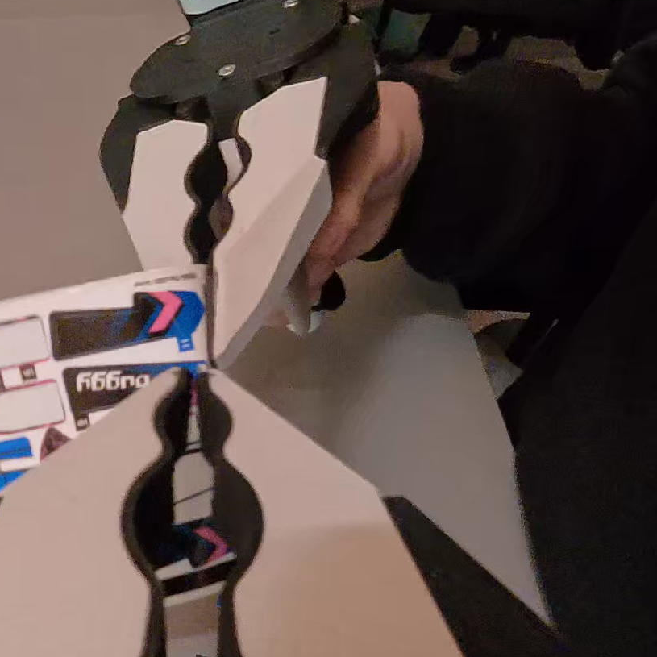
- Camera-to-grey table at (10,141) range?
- Approximately 43.4 cm.
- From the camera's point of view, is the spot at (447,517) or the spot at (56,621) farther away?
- The spot at (447,517) sits farther back.
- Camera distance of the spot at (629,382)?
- 27.3 cm, roughly.
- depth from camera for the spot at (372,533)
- 9.0 cm or so.
